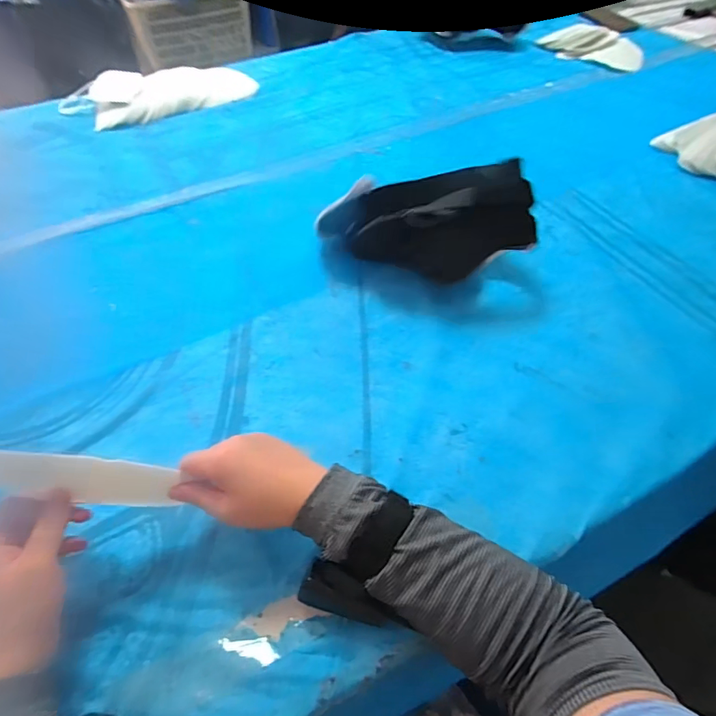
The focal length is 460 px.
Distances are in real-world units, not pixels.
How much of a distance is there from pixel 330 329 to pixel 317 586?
12.10 inches

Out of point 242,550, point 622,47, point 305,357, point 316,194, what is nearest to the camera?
point 242,550

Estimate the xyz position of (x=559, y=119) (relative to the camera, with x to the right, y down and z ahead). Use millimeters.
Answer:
(396, -469, 897)

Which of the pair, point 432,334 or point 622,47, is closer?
point 432,334

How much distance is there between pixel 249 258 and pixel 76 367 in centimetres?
26.8

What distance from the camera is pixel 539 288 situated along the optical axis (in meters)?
0.623

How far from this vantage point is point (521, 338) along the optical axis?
0.570m

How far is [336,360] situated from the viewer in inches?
21.86

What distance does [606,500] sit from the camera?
1.467ft

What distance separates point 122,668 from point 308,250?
0.527 m

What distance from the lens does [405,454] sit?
480 mm

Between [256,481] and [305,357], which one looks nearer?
[256,481]

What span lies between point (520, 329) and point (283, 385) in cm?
30.4

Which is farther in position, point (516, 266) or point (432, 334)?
point (516, 266)

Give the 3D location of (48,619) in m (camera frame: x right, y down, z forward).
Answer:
(-0.230, 0.194, 0.339)

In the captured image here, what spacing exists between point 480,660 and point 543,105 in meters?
1.006

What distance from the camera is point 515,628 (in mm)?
329

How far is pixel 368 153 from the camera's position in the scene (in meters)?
0.824

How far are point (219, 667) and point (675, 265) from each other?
0.726m

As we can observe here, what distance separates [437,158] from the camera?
80.7cm

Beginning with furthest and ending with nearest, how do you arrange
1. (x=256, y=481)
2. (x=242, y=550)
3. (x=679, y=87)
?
(x=679, y=87) → (x=242, y=550) → (x=256, y=481)

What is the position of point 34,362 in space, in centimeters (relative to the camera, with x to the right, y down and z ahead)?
(-39.2, 0.6, 55.3)

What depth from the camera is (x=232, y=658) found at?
0.373 meters
